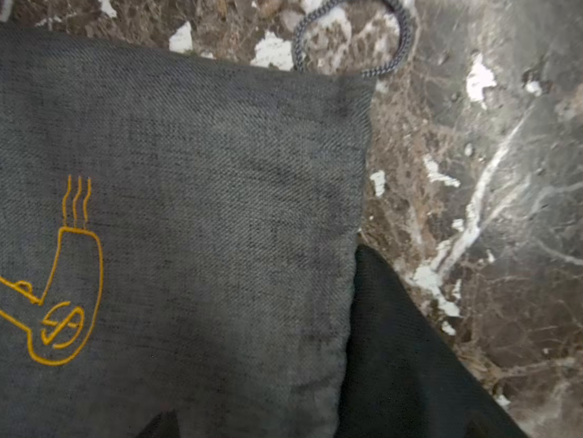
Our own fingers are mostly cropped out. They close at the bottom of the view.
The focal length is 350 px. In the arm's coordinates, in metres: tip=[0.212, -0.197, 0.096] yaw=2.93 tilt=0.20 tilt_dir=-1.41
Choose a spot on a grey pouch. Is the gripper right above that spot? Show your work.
Grey pouch: at (92, 208)
Spot straight below the gripper: (323, 359)
Error right in the image ≈ -0.092 m
Error up in the image ≈ 0.045 m
Image right, in the arm's axes = (cos(yaw), sin(yaw)) = (cos(2.93), sin(2.93)) = (-0.978, 0.210)
Image up, in the arm's axes = (-sin(yaw), cos(yaw)) = (-0.210, -0.978)
Move = error right · image right + error up · image up = -0.092 · (-0.978, 0.210) + 0.045 · (-0.210, -0.978) = (0.081, -0.063) m
Goal = tip + move = (0.212, -0.197) + (0.081, -0.063) = (0.293, -0.260) m
Distance to move = √(0.081² + (-0.063)²) = 0.103 m
Lined up (within 0.02 m)? 0.103 ≥ 0.02, so no
